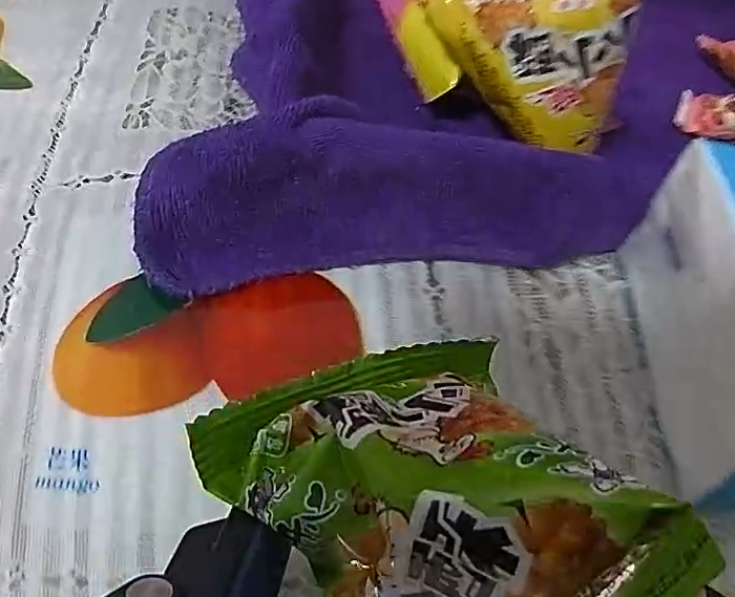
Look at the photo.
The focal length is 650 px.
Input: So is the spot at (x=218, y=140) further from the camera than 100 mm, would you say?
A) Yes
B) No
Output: A
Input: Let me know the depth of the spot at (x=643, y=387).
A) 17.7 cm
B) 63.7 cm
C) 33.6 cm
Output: A
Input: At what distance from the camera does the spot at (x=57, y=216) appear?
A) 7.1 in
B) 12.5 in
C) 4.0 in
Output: A
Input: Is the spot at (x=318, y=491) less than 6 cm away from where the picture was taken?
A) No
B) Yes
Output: A
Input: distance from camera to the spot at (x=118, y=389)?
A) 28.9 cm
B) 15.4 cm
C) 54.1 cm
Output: B
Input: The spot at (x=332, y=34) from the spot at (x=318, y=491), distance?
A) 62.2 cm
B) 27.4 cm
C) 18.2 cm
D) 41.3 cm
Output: C
